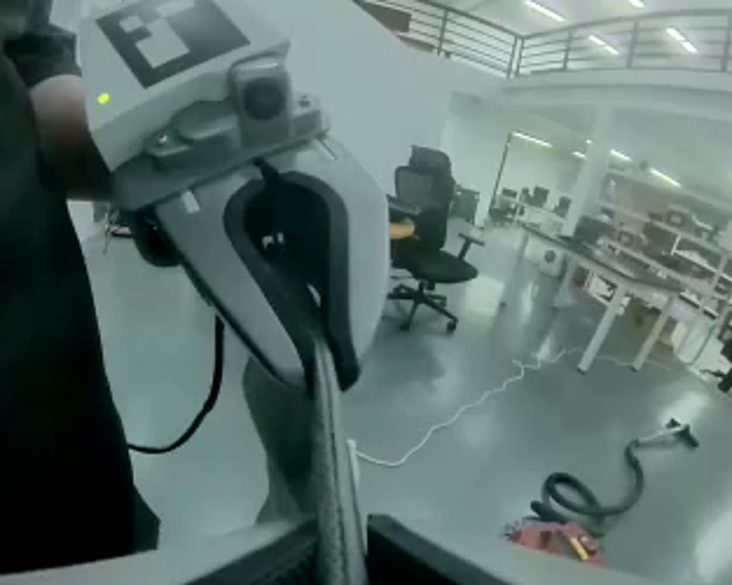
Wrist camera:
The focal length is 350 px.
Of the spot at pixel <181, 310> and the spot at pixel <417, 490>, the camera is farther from the spot at pixel <181, 310>.
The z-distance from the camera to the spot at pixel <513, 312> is 2.6 m.
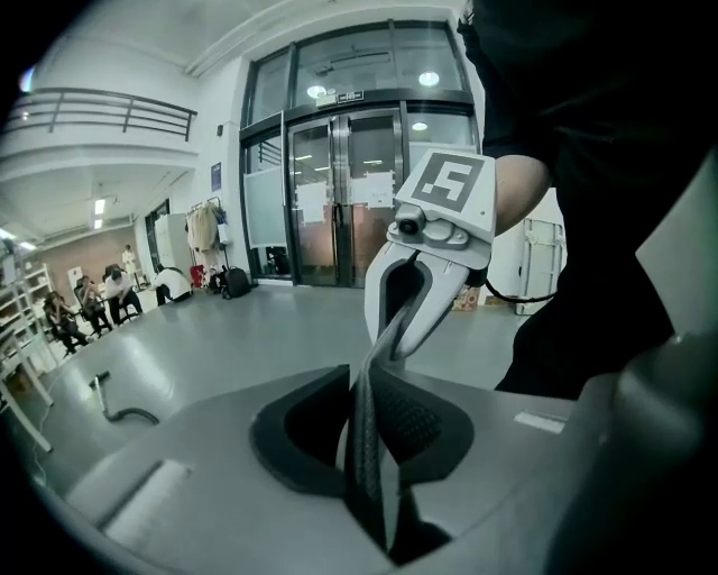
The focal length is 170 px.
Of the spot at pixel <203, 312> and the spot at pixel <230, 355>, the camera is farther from the spot at pixel <203, 312>.
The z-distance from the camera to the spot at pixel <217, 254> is 2.0 m.
